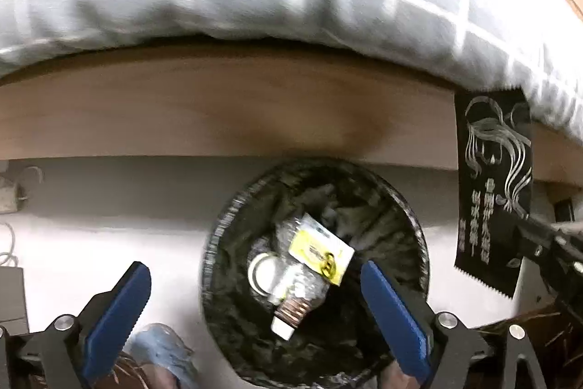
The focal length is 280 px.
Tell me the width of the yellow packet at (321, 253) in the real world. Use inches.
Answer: approximately 2.4in
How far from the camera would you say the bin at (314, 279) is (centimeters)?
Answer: approximately 41.7cm
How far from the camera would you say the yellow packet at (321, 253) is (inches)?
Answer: approximately 16.3in
